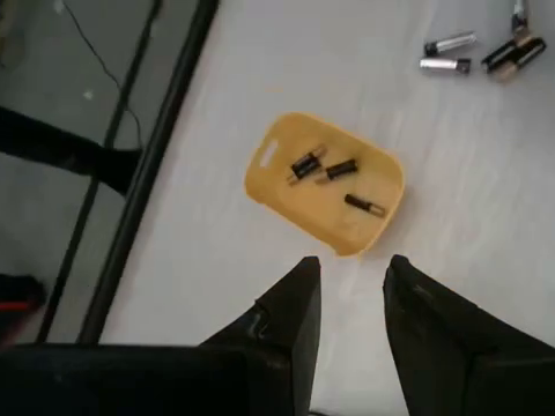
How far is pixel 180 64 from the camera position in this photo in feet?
1.730

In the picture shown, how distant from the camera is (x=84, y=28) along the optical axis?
195.0cm

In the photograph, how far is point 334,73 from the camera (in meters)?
0.433

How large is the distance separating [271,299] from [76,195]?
1957 millimetres

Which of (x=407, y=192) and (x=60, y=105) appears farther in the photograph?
(x=60, y=105)

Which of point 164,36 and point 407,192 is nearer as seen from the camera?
point 407,192

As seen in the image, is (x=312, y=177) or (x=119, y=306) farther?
(x=119, y=306)

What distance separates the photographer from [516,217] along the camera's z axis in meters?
0.324

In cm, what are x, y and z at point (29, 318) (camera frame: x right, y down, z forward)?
(-112.8, 50.5, 177.6)

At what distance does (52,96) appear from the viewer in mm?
2023

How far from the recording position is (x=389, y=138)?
0.391 metres

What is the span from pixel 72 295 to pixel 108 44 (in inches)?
46.16

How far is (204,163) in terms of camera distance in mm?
498

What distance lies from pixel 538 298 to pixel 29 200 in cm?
221.3

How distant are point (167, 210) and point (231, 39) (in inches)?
9.72

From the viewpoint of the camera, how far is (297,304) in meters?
0.074

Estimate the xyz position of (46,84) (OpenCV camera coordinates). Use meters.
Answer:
(-1.219, -0.653, 2.071)
